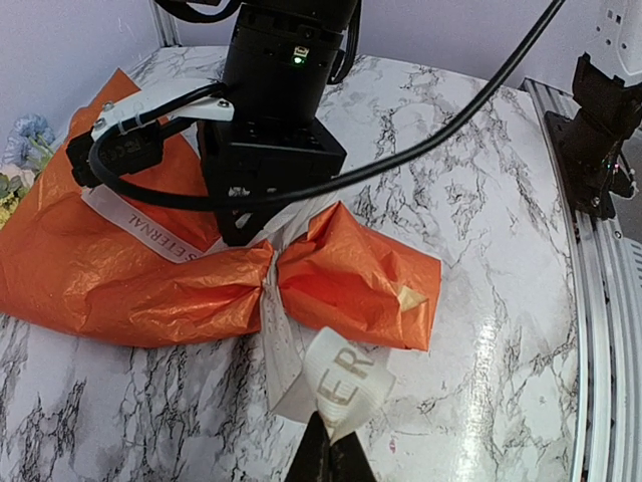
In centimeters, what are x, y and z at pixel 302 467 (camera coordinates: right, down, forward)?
(-0.5, 4.8, 6.3)

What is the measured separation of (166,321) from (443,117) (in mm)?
377

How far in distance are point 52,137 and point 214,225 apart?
1.390ft

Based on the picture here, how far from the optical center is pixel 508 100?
42.4cm

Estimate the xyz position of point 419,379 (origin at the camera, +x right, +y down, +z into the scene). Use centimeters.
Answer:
(6.4, 9.1, 21.8)

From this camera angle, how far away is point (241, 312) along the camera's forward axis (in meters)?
0.217

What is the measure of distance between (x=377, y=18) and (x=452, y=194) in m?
0.384

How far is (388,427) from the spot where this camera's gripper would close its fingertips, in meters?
0.132

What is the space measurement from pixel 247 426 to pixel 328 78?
0.722ft

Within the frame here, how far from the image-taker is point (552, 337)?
9.01 inches

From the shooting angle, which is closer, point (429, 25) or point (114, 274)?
point (114, 274)

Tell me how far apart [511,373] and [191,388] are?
0.769 feet

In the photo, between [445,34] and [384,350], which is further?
[445,34]

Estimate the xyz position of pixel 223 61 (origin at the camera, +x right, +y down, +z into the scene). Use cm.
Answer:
(-17.2, -30.8, 48.7)

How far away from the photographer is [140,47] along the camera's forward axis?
21.20 inches

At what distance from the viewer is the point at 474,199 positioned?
1.019ft

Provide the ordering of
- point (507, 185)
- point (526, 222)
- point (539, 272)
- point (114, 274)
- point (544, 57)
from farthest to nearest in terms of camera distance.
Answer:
point (544, 57), point (507, 185), point (526, 222), point (539, 272), point (114, 274)

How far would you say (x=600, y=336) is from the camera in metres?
0.227

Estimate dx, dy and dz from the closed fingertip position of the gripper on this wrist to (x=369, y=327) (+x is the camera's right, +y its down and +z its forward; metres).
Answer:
(0.024, -0.005, 0.105)

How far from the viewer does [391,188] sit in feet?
1.042

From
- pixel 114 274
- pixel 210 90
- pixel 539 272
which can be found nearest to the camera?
pixel 210 90

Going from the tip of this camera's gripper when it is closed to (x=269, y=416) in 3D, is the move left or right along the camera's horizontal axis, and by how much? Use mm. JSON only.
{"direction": "left", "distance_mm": 40}

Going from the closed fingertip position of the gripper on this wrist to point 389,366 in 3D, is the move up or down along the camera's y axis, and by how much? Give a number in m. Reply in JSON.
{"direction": "down", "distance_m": 0.029}

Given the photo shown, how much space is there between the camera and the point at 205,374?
0.220 meters

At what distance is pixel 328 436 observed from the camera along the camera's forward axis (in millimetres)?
76

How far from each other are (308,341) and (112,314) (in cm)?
13.9

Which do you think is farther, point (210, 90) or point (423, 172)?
point (423, 172)
